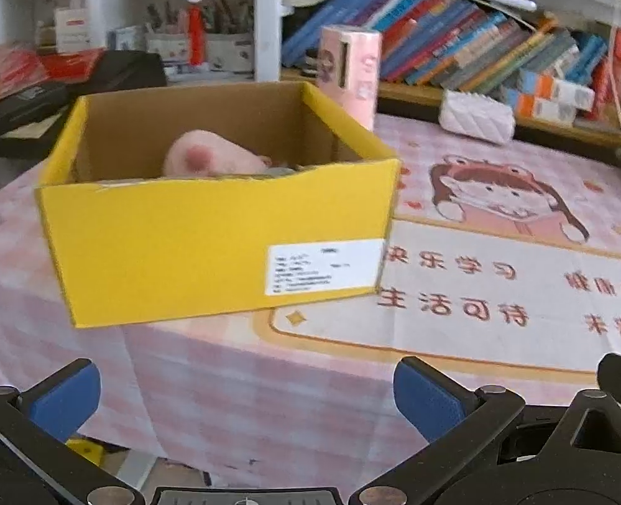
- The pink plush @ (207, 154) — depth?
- approx. 0.398 meters
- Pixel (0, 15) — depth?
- approx. 0.904 meters
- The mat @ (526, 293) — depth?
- approx. 0.382 meters
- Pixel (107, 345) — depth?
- approx. 0.331 meters
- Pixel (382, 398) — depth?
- approx. 0.298 meters
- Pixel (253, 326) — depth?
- approx. 0.322 meters
